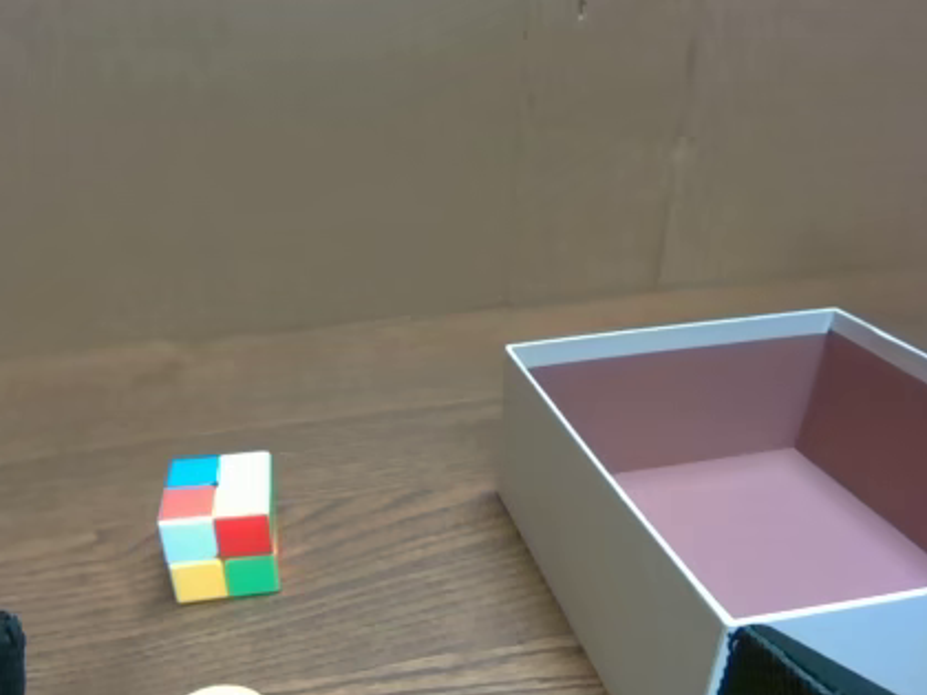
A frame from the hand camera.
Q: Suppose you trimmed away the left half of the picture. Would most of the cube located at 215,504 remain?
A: no
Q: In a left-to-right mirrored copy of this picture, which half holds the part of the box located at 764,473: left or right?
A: left
